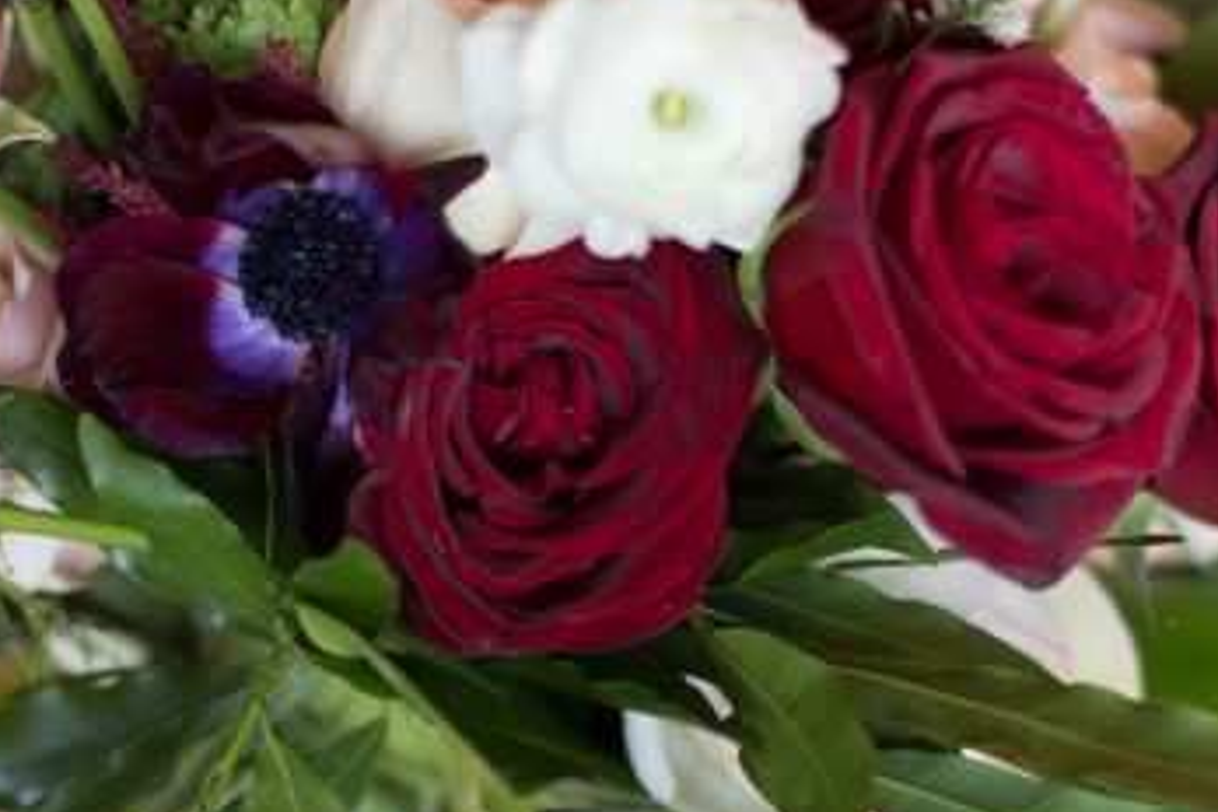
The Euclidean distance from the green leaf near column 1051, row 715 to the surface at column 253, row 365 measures 11 cm.
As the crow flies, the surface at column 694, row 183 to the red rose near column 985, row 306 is 4 cm.
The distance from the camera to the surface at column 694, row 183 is 43 cm.
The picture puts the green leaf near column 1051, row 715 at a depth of 48 cm.
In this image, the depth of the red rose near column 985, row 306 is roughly 45 cm.
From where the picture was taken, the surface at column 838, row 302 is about 45 cm away.
